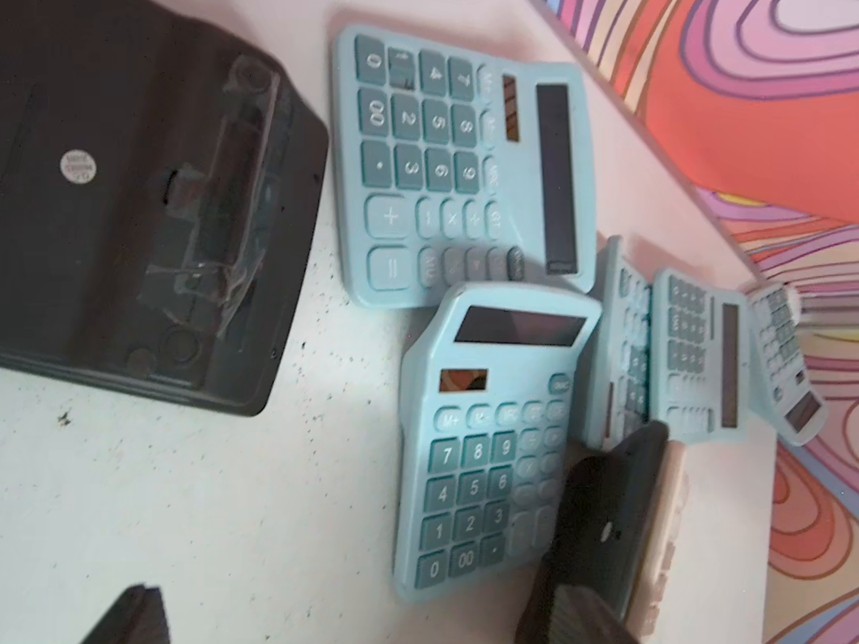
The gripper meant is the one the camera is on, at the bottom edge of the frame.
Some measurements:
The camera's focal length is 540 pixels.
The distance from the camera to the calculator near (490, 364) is 10.5 inches.
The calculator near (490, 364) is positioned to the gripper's right.
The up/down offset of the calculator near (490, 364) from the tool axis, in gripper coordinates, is 2.1 inches down.
